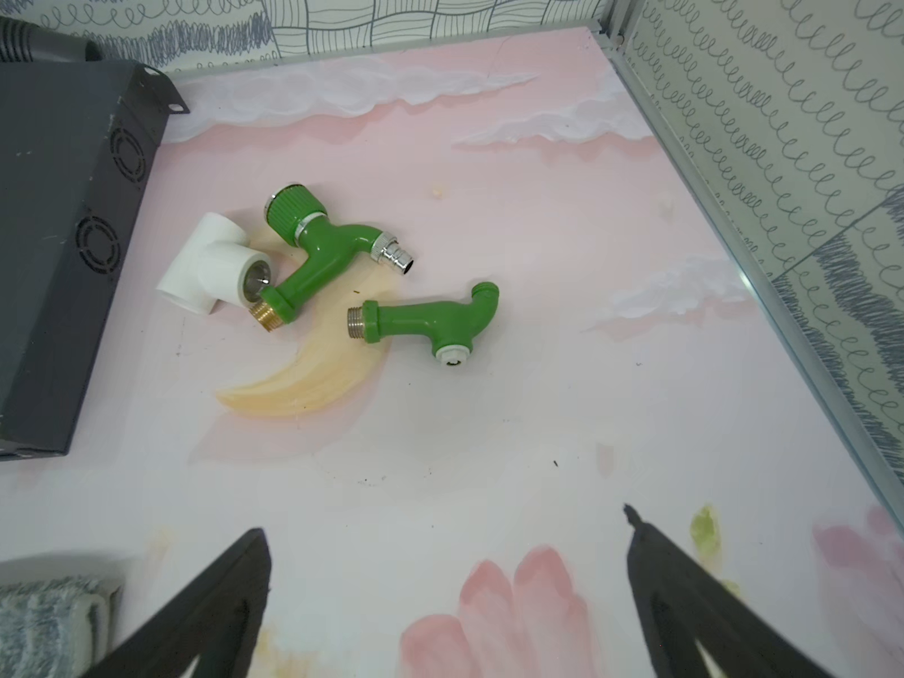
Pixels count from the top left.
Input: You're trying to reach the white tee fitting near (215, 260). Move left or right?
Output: left
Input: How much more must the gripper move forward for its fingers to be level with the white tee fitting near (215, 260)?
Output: 7.1 in
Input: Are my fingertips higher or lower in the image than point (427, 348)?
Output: lower
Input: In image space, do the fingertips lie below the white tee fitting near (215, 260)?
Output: yes
